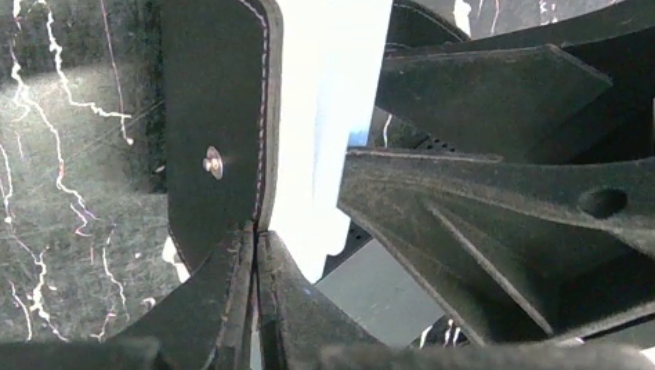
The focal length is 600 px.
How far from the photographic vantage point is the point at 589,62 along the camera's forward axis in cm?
17.6

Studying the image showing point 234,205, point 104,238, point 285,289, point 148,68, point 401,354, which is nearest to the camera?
point 401,354

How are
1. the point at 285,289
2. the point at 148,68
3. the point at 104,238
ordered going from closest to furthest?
the point at 285,289 → the point at 148,68 → the point at 104,238

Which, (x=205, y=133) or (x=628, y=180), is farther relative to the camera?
(x=205, y=133)

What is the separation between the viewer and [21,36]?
16.2 centimetres

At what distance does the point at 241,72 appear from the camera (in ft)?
0.441

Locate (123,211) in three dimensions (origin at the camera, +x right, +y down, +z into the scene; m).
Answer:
(-0.075, 0.010, 0.214)

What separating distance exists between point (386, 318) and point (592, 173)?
185mm

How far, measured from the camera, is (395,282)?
0.297 metres

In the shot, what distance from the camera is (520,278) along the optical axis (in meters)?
0.165

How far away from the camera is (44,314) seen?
21.7 cm

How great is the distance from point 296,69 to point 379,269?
16.8 cm

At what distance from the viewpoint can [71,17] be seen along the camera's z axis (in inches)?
6.59

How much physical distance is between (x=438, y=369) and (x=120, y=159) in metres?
0.186

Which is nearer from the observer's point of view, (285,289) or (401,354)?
(401,354)

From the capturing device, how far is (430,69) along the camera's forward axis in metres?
0.192

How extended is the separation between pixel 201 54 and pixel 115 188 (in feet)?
0.253

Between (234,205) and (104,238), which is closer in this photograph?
(234,205)

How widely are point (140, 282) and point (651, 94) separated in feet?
0.619

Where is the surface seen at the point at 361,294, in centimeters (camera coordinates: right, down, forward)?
(1.5, 5.1, 28.6)

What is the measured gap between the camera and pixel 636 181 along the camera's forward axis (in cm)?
13.4

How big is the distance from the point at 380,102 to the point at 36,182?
119 millimetres

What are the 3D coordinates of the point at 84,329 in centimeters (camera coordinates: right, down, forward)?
(-9.8, 5.8, 23.2)
